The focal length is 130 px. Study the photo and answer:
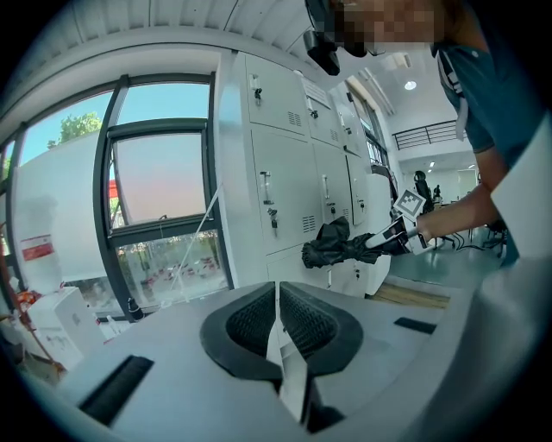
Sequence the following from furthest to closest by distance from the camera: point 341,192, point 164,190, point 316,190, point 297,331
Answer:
point 164,190
point 341,192
point 316,190
point 297,331

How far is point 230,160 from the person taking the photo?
523 mm

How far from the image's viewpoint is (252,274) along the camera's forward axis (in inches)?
19.05

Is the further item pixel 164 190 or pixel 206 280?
pixel 206 280

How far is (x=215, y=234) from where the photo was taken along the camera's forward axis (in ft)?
3.461

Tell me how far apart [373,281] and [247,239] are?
1158mm

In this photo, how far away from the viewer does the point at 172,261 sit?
2.878ft

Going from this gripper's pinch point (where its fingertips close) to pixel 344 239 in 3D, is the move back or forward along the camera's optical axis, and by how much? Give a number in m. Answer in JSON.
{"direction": "forward", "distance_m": 0.232}

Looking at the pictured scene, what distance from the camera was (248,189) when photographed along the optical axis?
39.4 cm

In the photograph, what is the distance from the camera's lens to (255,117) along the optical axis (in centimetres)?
39.3

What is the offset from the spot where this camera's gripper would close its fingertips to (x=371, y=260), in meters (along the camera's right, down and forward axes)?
(0.246, 0.057, 0.182)

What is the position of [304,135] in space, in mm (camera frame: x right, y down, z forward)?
(129, -372, 514)

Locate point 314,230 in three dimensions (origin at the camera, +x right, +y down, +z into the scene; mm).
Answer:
(167, 53, 547)

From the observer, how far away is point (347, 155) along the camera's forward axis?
700 millimetres

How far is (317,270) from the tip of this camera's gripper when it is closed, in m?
0.534

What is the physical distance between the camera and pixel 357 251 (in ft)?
1.030

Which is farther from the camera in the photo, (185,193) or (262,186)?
(185,193)

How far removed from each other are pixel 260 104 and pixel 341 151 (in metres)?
0.523

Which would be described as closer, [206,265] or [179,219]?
[179,219]

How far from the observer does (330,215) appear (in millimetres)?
599

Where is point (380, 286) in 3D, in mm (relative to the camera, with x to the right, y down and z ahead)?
(1119, 721, 1073)

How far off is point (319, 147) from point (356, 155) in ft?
1.408

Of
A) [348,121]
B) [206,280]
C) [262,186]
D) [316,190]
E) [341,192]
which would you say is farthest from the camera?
[206,280]

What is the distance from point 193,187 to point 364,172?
135.7 centimetres

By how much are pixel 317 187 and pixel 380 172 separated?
2456 mm

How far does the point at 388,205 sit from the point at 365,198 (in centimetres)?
54.2

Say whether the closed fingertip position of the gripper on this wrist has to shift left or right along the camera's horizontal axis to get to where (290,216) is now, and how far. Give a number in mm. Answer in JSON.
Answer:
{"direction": "right", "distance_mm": 45}
